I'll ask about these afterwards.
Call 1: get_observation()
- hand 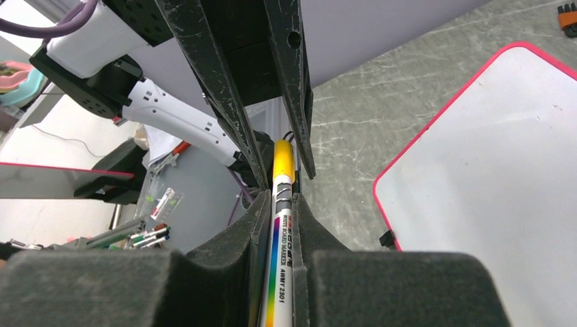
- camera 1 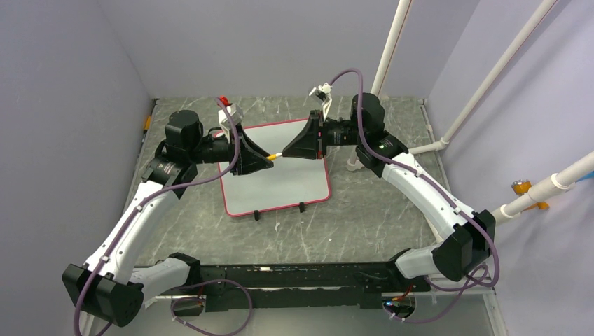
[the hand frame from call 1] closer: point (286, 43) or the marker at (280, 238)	The marker at (280, 238)
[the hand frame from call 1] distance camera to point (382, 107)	24 in
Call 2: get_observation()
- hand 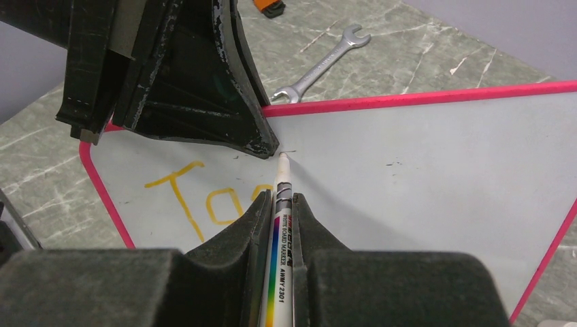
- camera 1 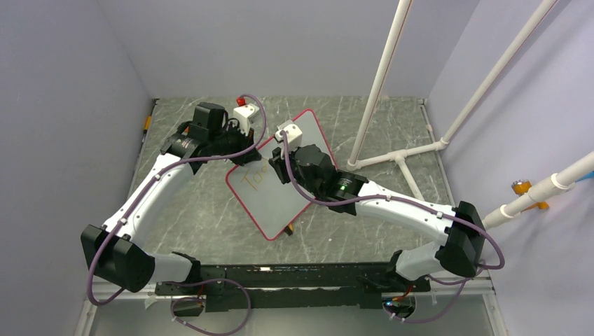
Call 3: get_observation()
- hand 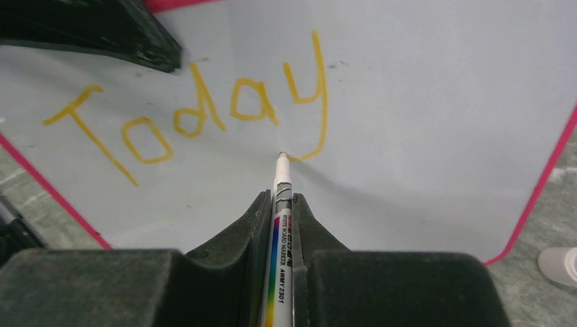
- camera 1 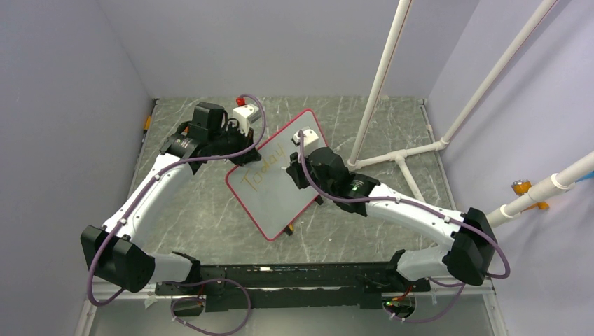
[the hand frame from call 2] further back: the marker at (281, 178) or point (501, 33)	Point (501, 33)
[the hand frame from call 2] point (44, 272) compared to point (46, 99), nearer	Point (44, 272)
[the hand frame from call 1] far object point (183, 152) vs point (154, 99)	Point (183, 152)
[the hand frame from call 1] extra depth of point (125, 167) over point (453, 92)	23 in
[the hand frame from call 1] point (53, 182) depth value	40 in
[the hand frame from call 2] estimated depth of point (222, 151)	7 in
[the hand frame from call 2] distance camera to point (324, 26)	21 in
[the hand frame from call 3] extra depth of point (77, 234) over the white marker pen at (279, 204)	9 in
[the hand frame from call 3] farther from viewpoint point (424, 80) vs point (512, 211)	Point (512, 211)
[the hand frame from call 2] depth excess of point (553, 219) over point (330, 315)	8 in
